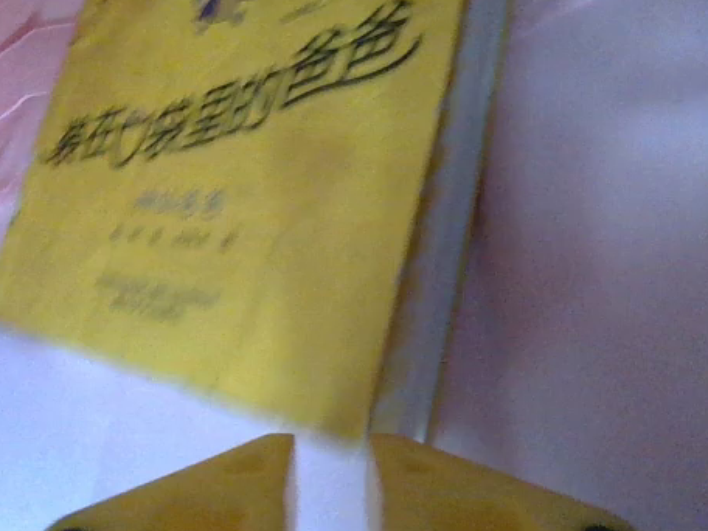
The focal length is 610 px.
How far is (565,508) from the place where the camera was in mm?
69

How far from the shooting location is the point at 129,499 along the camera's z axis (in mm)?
71

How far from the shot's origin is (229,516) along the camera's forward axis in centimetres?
7.1

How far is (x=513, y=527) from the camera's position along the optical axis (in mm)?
71

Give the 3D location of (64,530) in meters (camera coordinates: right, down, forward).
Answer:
(-0.031, 0.028, 0.064)

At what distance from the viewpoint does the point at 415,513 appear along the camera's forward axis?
69 mm

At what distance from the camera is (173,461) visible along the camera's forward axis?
0.504 feet

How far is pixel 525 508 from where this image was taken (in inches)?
2.77

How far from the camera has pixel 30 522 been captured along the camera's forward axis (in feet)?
0.586

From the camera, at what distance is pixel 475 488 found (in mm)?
75
